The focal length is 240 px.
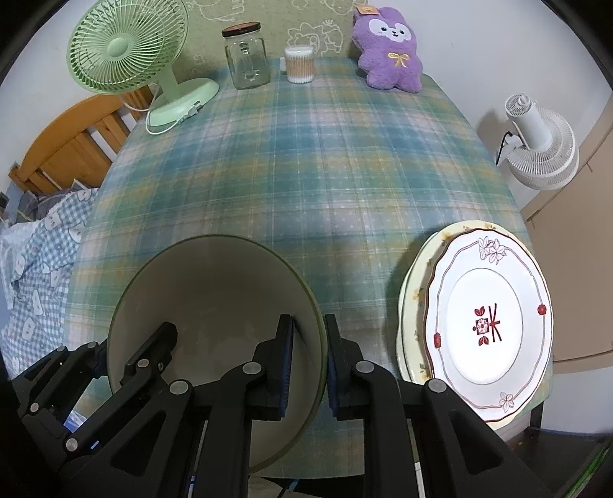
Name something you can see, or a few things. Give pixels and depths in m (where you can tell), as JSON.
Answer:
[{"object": "pale yellow plate", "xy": [412, 291], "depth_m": 0.173}, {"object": "light green desk fan", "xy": [127, 50]}]

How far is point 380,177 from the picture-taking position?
0.267 m

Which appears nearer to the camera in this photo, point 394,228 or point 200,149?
point 394,228

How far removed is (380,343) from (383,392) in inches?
5.82

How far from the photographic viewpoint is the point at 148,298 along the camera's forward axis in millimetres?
124

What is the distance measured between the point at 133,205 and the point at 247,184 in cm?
18.2

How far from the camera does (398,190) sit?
25.9 centimetres

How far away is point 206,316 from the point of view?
0.150 meters

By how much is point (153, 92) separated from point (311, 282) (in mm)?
666

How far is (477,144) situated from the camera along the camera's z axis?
0.298m

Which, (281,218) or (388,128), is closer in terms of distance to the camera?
(281,218)

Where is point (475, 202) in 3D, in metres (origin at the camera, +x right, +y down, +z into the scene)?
(0.229, -0.081, 0.252)

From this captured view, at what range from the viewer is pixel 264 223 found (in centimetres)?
24.9

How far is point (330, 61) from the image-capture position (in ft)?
1.294

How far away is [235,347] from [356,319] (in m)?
0.112

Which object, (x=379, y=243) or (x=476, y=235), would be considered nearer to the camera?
(x=476, y=235)

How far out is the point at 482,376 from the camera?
0.504 feet

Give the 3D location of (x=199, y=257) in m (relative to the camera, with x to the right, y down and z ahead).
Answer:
(-0.064, -0.003, 0.133)
